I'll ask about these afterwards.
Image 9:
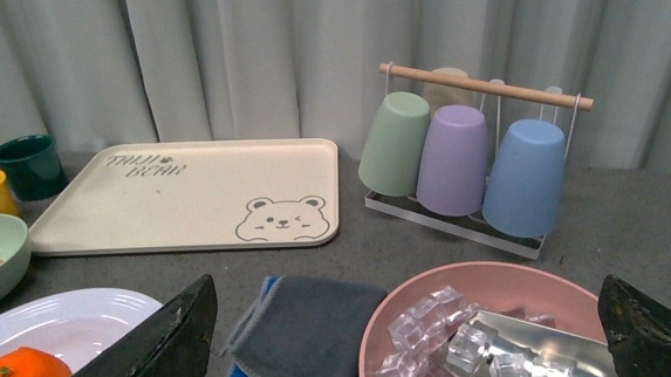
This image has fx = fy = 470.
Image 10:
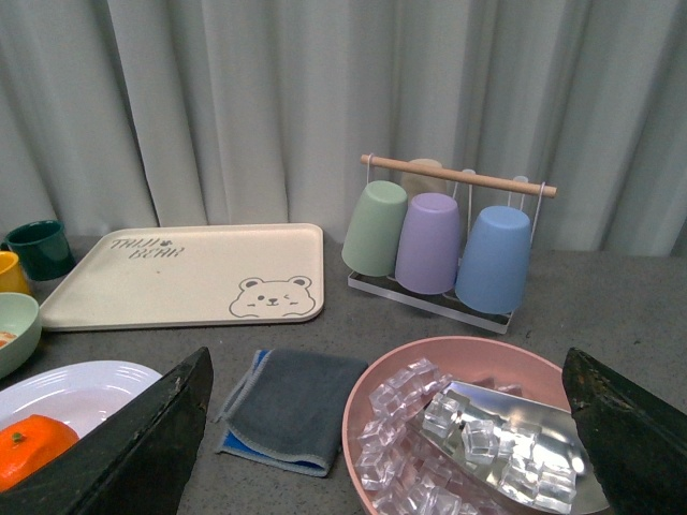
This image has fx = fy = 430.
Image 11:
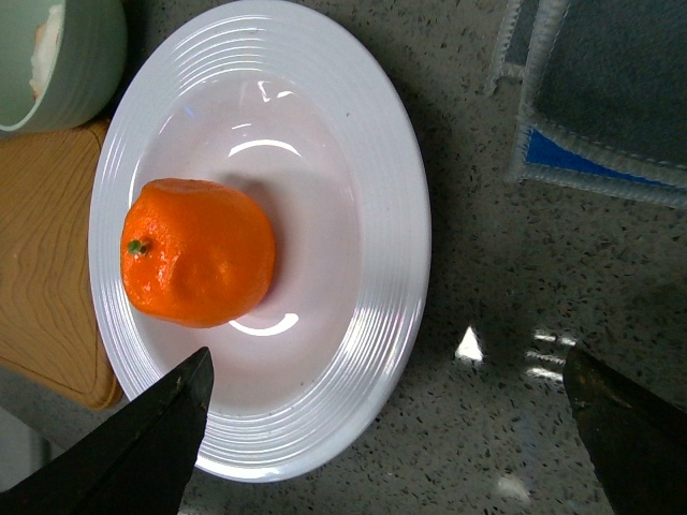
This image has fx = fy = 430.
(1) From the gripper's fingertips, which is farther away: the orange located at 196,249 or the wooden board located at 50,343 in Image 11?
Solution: wooden board
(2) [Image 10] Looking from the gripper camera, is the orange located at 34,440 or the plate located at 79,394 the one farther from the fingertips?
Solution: plate
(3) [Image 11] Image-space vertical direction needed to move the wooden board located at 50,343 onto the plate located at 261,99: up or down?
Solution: up
